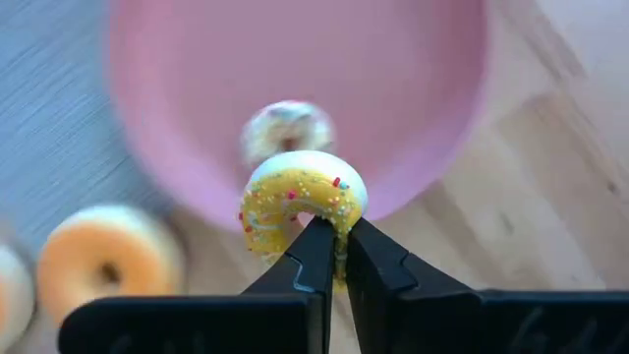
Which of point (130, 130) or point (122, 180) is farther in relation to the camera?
point (122, 180)

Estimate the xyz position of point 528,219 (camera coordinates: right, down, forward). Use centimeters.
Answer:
(12.3, 2.4, 18.1)

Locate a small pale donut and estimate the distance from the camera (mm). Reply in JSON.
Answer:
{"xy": [287, 129], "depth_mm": 159}

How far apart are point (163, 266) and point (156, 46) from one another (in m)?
0.12

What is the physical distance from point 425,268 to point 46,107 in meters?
0.25

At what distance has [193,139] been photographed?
176 mm

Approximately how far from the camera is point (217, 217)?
0.16 metres

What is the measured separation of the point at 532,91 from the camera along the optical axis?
177 millimetres

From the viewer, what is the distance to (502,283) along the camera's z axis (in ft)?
0.60

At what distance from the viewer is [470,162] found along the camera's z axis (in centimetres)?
18.3

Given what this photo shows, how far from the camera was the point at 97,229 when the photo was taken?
177 mm

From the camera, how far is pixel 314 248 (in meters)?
0.08

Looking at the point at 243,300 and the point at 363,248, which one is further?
the point at 363,248

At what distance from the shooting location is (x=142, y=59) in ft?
0.56

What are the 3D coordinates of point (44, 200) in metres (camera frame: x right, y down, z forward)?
(-0.176, 0.015, 0.207)

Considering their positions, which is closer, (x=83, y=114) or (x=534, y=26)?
(x=534, y=26)

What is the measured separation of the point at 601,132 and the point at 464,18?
0.10 metres

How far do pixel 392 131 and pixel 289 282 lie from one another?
13.8 centimetres
